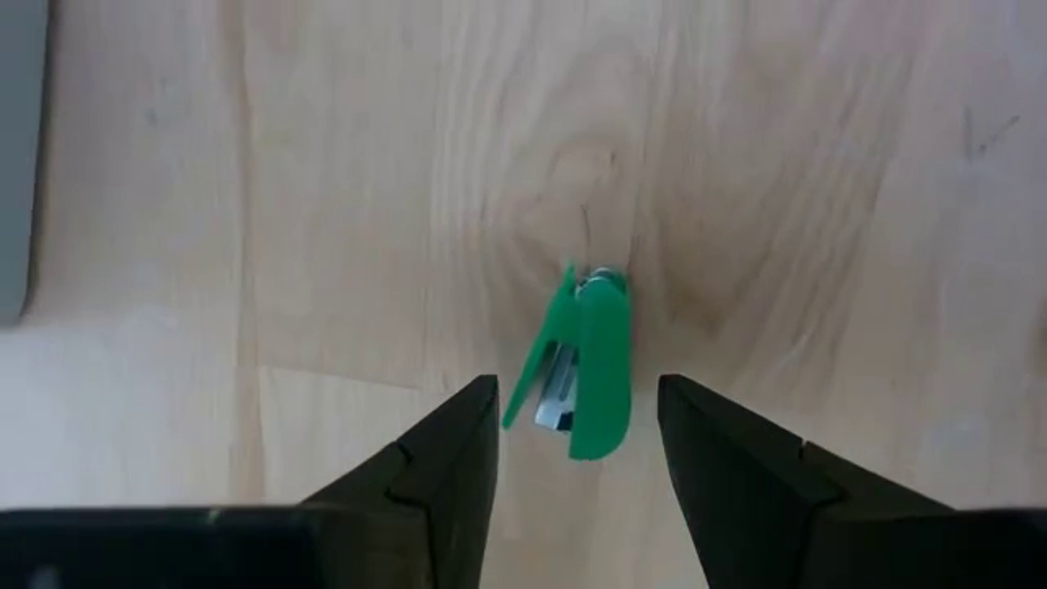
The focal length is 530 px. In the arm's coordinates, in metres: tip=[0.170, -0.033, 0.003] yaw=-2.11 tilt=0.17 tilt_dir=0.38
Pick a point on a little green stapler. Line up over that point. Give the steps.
Little green stapler: pixel (584, 364)
Going straight down, the gripper lands at: (577, 392)
Error right in the image ≈ 0.002 m
Error up in the image ≈ 0.006 m
Image right, in the arm's axes = (cos(yaw), sin(yaw)) = (cos(-2.11), sin(-2.11)) = (-0.513, -0.858)
Image up, in the arm's axes = (-sin(yaw), cos(yaw)) = (0.858, -0.513)
Move = error right × image right + error up × image up = 0.002 × (-0.513, -0.858) + 0.006 × (0.858, -0.513) = (0.004, -0.005) m
New position = tip + move = (0.170, -0.033) + (0.004, -0.005) = (0.174, -0.038) m
Distance to move = √(0.004² + (-0.005)²) = 0.006 m
Lined up to begin with (within 0.02 m)? 0.006 < 0.02, so yes
